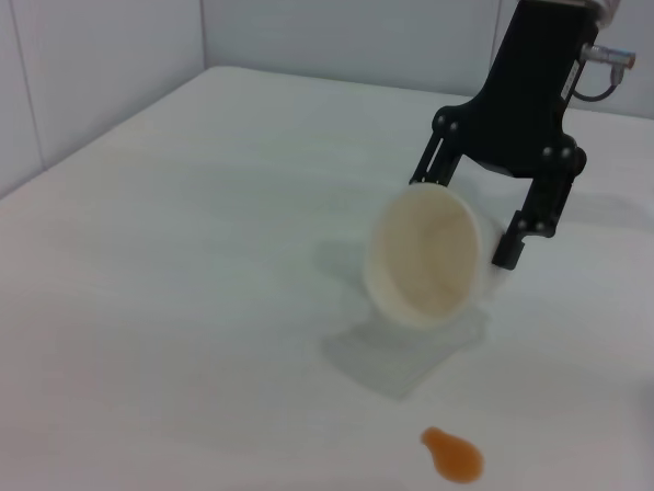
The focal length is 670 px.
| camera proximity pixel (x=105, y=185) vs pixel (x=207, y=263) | pixel (x=207, y=263) |
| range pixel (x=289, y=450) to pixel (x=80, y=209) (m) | 0.309 |
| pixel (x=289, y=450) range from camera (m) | 0.348 |
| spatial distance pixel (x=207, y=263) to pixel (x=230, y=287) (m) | 0.036 |
